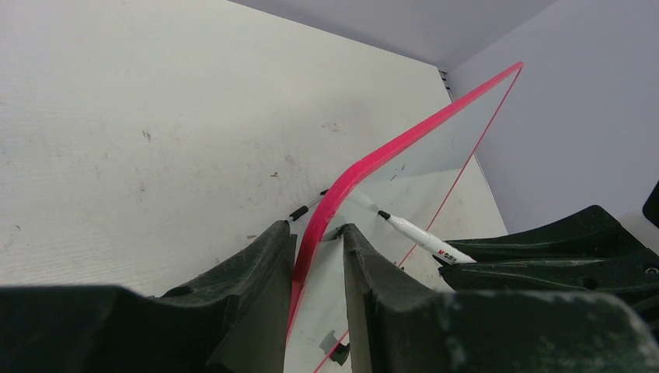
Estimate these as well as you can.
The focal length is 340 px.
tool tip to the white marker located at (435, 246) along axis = 2.5 cm
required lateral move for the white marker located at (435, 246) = right
